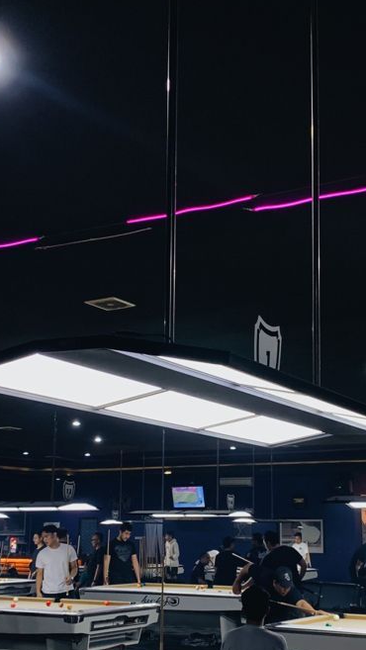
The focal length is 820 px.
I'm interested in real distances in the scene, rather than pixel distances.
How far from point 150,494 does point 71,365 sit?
1646 cm

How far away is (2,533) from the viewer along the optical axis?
18748mm

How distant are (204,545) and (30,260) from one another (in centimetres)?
1354

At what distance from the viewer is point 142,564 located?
1821 cm

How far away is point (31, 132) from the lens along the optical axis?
374 cm

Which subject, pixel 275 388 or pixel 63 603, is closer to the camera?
pixel 275 388

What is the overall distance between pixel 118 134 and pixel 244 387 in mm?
1654

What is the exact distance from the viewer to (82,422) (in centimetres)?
1279

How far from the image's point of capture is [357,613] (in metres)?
8.01

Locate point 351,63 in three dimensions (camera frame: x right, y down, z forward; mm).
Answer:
(643, -989, 3187)

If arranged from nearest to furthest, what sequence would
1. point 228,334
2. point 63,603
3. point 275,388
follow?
1. point 275,388
2. point 228,334
3. point 63,603

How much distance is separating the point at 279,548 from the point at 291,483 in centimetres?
921

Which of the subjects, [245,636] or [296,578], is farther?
[296,578]

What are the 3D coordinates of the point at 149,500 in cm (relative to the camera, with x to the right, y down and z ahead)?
(-75, 395, 1841)

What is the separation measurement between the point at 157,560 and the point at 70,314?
43.2 feet

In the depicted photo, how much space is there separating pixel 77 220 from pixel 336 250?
157cm

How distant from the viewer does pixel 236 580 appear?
921cm

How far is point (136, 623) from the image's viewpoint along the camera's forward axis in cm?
798

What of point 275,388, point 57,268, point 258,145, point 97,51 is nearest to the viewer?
point 275,388

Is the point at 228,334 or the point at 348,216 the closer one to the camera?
the point at 348,216

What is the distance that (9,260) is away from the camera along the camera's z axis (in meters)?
5.26

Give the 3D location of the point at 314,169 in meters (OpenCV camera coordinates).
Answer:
(0.51, -0.60, 3.22)

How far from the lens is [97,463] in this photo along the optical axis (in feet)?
61.4
